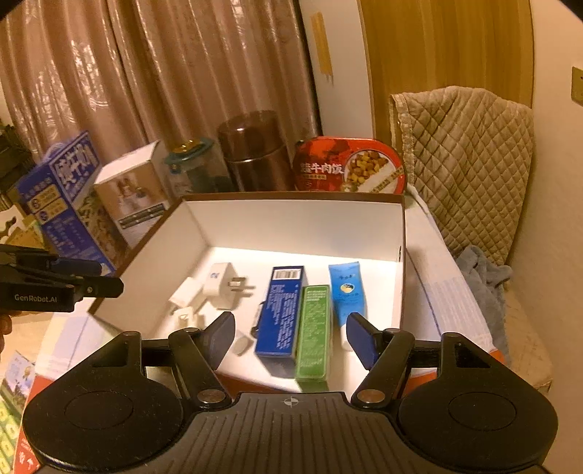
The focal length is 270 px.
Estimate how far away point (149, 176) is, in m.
0.433
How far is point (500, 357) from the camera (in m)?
0.242
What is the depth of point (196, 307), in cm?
38.1
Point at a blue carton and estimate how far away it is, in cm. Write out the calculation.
Position in the image: (280, 313)
Edges: (260, 318), (299, 322)
Size in pixels = sqrt((299 - 260)**2 + (322 - 318)**2) = 39 px
True size ~ 4.2 cm
Distance from the camera = focal length * true size / size in pixels = 270 * 4.2 / 39 = 29.1 cm
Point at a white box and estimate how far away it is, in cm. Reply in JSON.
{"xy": [258, 232], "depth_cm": 42.3}
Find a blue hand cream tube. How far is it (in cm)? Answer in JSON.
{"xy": [345, 275], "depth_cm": 37.8}
